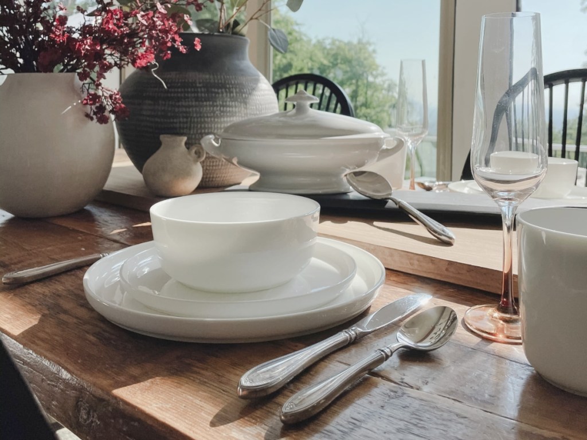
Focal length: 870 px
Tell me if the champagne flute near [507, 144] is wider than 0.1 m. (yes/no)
no
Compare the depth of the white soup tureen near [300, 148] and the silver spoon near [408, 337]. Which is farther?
The white soup tureen, by depth.
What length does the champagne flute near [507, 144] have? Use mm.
Best guess, 264 mm.
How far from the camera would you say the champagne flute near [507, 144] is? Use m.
Maybe 0.701 m.
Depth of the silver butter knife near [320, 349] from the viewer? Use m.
I'd estimate 0.644 m.
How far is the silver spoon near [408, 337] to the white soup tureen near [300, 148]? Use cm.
roughly 52.2 cm
